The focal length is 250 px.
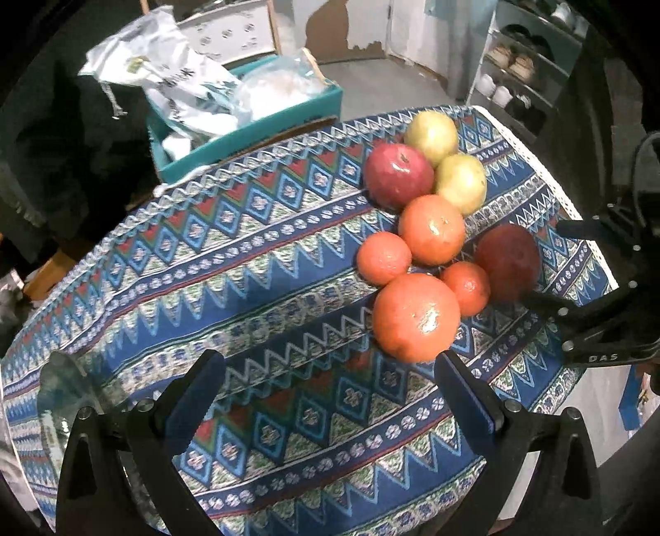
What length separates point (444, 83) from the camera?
105.0cm

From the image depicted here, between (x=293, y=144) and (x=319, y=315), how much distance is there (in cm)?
19.4

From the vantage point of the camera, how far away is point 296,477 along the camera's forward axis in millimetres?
151

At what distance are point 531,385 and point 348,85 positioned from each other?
1.381 metres

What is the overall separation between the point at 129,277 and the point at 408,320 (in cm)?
26.5

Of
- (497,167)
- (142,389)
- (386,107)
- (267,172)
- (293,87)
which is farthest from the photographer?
(386,107)

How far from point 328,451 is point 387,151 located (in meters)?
0.266

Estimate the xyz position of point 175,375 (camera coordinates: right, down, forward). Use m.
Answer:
(-0.127, 0.081, 0.172)

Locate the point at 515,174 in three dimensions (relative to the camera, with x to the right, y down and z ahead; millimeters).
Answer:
(272, -151, 271)

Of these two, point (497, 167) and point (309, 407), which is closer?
point (309, 407)

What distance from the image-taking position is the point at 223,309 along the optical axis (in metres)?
0.209

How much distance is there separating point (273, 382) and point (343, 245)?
14.1 centimetres

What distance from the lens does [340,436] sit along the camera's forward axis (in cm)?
17.0

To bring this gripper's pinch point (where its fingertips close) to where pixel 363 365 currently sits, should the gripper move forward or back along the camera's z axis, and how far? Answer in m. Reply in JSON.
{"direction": "forward", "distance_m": 0.067}

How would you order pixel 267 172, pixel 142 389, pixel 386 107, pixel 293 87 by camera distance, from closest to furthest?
pixel 142 389 < pixel 267 172 < pixel 293 87 < pixel 386 107

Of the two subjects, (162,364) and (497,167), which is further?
(497,167)

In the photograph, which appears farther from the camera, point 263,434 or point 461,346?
point 461,346

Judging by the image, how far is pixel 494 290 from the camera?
0.192 metres

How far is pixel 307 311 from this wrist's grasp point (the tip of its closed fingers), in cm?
8.7

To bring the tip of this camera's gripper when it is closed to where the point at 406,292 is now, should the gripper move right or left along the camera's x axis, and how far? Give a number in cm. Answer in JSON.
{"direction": "right", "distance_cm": 5.4}

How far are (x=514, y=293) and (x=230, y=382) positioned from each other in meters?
0.257

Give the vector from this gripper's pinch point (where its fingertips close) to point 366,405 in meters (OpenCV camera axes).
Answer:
(0.031, 0.066, 0.051)

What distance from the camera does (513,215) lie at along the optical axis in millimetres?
250

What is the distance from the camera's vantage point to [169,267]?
0.217 meters

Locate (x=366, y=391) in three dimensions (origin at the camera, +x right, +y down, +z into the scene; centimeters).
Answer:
(3.1, 9.1, 18.7)

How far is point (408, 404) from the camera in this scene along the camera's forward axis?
179mm

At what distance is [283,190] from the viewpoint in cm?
25.5
